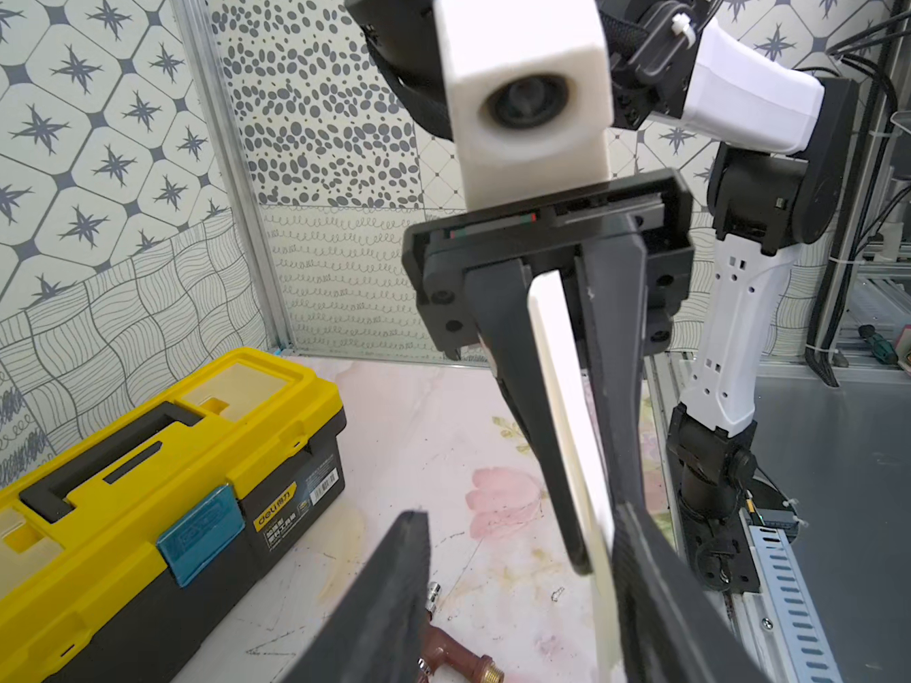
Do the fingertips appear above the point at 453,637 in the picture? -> Yes.
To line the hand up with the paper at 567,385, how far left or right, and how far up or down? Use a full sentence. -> The sideways and vertical offset from the gripper's axis to the paper at 567,385 is 12 mm to the right and 10 mm up.
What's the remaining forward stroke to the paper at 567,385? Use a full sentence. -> Looking down the gripper's axis, the fingertips are behind the paper at 567,385 by 32 mm.
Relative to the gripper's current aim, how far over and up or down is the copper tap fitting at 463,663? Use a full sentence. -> Before approaching the copper tap fitting at 463,663, the arm must first move 53 mm to the left and 405 mm down.
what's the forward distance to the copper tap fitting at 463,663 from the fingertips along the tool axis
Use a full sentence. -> Only counting the approach direction, the copper tap fitting at 463,663 is forward of the fingertip plane by 165 mm.
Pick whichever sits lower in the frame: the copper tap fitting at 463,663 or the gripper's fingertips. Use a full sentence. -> In the frame, the copper tap fitting at 463,663 appears lower than the gripper's fingertips.
